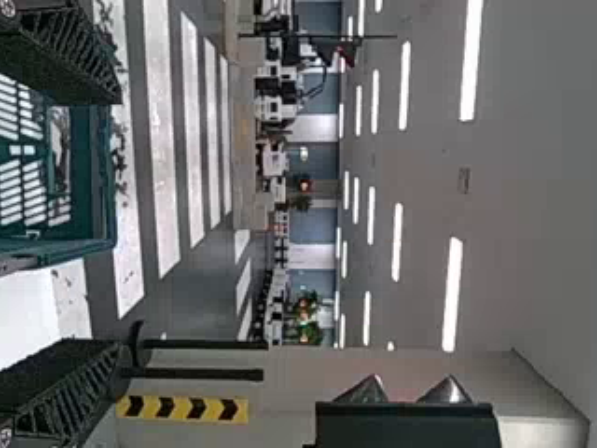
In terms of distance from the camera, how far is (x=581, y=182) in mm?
2410

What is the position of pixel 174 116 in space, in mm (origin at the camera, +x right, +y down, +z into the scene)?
(-1075, -931, 3432)

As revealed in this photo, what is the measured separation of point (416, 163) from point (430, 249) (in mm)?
1280

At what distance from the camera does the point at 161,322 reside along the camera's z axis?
3164mm

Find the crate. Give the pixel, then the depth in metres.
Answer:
(105, 187), 0.391 metres

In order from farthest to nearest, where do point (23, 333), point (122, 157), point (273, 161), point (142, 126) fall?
1. point (273, 161)
2. point (142, 126)
3. point (122, 157)
4. point (23, 333)

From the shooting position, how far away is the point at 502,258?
3.31 metres

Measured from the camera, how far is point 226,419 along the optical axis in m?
2.34

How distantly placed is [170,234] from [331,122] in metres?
10.26

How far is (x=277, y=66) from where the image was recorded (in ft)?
28.30

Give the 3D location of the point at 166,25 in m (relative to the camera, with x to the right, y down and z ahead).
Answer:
(-1.078, -1.632, 3.227)

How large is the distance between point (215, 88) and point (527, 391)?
14.674ft

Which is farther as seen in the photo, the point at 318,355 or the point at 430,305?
the point at 430,305

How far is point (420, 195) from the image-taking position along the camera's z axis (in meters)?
5.43

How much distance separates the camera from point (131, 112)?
2.56 metres

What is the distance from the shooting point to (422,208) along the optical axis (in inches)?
211.25

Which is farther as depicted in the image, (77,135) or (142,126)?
(142,126)

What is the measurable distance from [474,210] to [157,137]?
9.390 ft
